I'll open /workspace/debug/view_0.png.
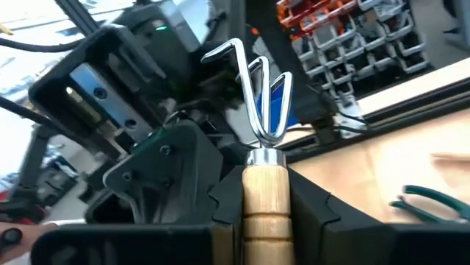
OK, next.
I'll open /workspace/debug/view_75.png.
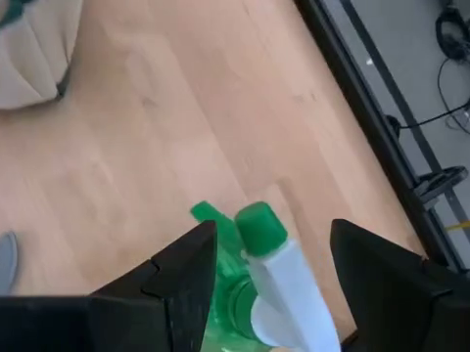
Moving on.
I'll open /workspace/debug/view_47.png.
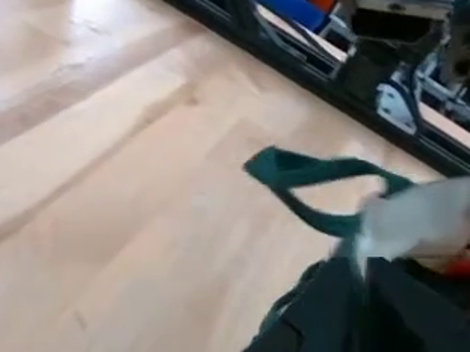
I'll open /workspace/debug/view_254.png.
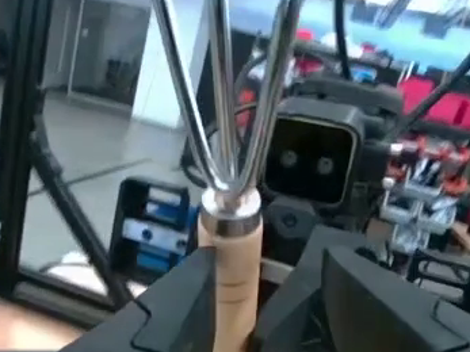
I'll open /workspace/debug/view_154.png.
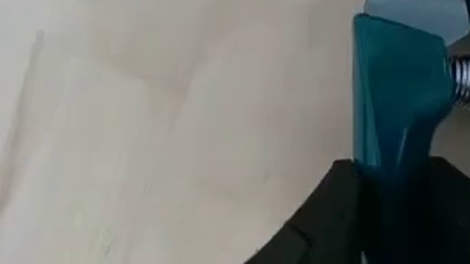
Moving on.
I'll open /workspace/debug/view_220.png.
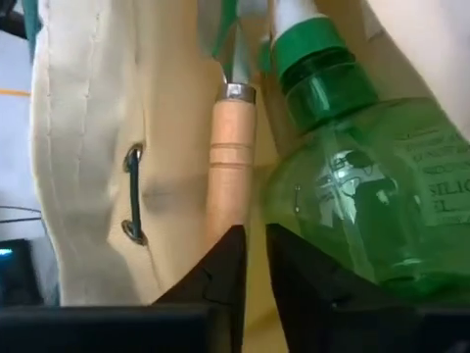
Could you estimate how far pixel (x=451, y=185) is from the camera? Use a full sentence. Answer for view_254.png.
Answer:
Seen from the camera, pixel (x=451, y=185) lies at a depth of 78.3 inches.
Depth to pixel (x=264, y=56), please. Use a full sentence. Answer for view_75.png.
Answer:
Measured from the camera, pixel (x=264, y=56) is 13.0 inches away.
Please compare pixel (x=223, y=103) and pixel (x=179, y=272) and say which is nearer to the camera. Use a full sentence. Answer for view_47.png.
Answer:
For pixel (x=223, y=103) versus pixel (x=179, y=272), closer to the camera is pixel (x=179, y=272).
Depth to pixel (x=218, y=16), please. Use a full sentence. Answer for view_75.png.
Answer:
Measured from the camera, pixel (x=218, y=16) is 12.7 inches away.
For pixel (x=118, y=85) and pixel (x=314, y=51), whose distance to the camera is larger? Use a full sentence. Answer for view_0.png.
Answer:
Measured from the camera, the farther of pixel (x=118, y=85) and pixel (x=314, y=51) is pixel (x=314, y=51).
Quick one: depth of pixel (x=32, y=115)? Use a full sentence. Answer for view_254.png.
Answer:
The range from the camera to pixel (x=32, y=115) is 20.9 inches.
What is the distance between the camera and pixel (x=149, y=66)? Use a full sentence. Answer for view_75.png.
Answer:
Pixel (x=149, y=66) appears at a camera distance of 11.3 inches.
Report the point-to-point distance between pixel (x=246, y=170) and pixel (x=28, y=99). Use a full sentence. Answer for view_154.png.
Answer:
The distance of pixel (x=246, y=170) from pixel (x=28, y=99) is about 2.6 inches.
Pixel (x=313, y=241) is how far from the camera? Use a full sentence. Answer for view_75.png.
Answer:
From the lens, pixel (x=313, y=241) is about 11.7 inches away.
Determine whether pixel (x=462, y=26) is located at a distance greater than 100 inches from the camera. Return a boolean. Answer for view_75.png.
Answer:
false
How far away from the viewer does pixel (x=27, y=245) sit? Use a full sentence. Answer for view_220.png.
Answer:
The distance between the lens and pixel (x=27, y=245) is 72.4 inches.
